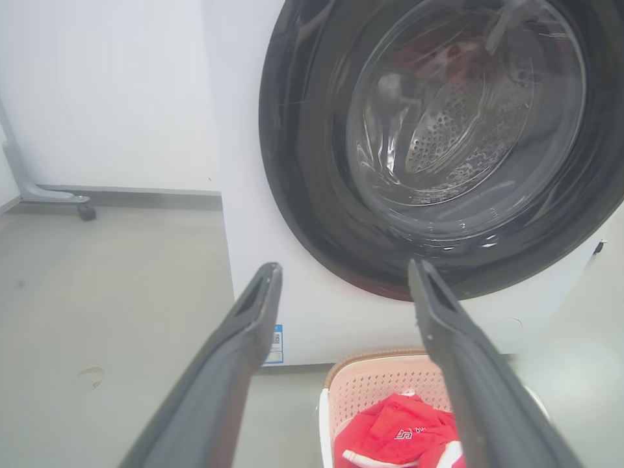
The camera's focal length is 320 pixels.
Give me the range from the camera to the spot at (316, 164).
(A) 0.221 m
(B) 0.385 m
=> B
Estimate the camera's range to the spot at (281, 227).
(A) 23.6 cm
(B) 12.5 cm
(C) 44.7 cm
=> C
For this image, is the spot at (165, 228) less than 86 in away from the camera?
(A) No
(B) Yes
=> B
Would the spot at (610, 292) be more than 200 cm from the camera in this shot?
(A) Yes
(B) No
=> B
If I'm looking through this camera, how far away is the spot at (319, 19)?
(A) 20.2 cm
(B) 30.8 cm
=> B
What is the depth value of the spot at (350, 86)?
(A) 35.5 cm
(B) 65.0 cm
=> A
